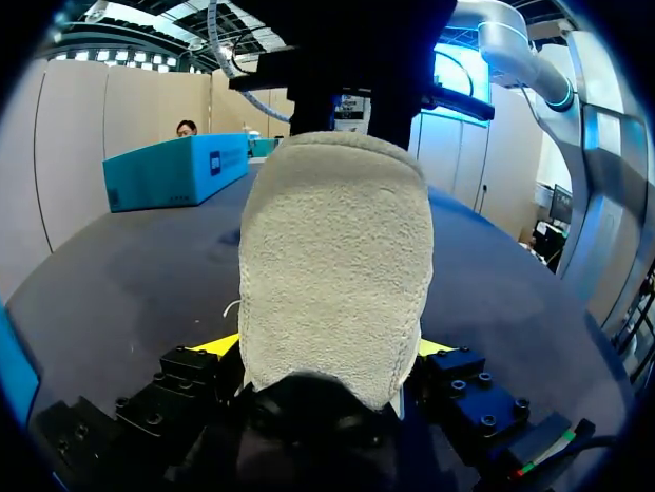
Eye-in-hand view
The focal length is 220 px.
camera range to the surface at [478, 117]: 7.8 cm
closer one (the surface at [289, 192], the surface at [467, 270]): the surface at [289, 192]
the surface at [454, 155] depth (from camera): 181.8 cm
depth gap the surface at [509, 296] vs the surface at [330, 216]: 11.9 cm
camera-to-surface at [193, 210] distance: 36.0 cm
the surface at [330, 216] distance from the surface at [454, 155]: 232.7 cm
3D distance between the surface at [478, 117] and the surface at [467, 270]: 20.3 cm
